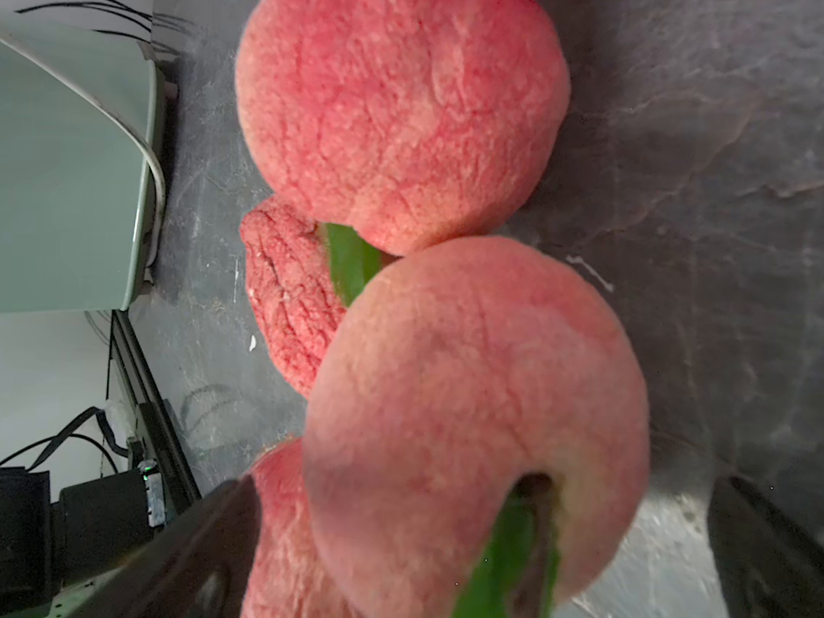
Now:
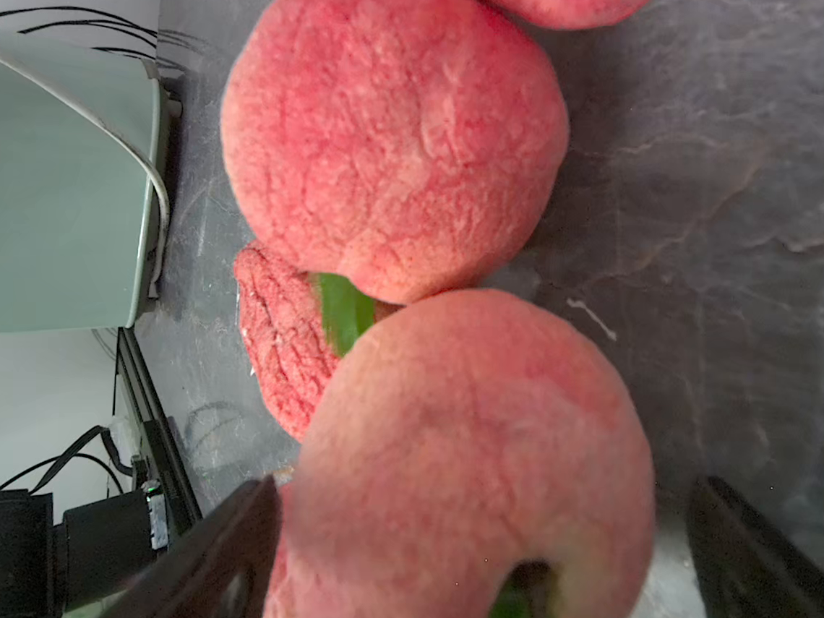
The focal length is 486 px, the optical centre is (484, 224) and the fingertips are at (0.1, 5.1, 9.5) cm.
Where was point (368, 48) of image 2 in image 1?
out of view
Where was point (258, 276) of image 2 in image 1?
[265, 237]
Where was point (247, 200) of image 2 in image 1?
[262, 149]
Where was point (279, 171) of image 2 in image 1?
[294, 118]
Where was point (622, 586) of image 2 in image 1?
[620, 502]
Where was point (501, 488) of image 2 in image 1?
[509, 401]
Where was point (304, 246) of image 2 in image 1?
[317, 193]
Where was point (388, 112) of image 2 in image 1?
[401, 59]
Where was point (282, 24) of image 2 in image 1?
out of view
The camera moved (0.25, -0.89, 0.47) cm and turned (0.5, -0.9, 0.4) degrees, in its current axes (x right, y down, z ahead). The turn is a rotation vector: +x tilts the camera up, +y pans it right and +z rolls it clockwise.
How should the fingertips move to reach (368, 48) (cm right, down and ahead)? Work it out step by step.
Same point in image 1: out of view, so can't triangulate
Estimated depth ≈ 8.3 cm
Right of the camera ≈ -2.0 cm
Down from the camera ≈ -2.8 cm
From the fingertips = (right, down, depth) − fingertips = (-2.0, -2.8, 8.3) − (0.1, 5.1, 9.5) = (-2.1, -7.9, -1.2) cm
Is that point where the fingertips would close? no
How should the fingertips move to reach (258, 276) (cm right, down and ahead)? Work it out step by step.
Same point in image 1: (265, 237)
Lens distortion: small
Corrected for the turn = (265, 237) rotated by (-0.5, 0.9, -0.4) degrees = (274, 243)
Parallax in y = 243 − 276 = -33 px
Pixels from centre = 243 − 224 = 19 px
Depth = (focal length × move down − pixels from centre × move ahead) ÷ parallax = (486 × (-0.89) − 19 × 0.47) ÷ (-33) = (-432.54 − 8.93) ÷ (-33) = -441.47 ÷ (-33) = 13.4 cm
Right of the camera = (x − centre x) × depth ÷ focal length = (258 − 484) × 13.4 ÷ 486 = -6.2 cm
Down from the camera = (y − centre y) × depth ÷ focal length = (276 − 224) × 13.4 ÷ 486 = 1.4 cm
From the fingertips = (right, down, depth) − fingertips = (-6.2, 1.4, 13.4) − (0.1, 5.1, 9.5) = (-6.3, -3.7, 3.9) cm
Is that point where the fingertips would close? no
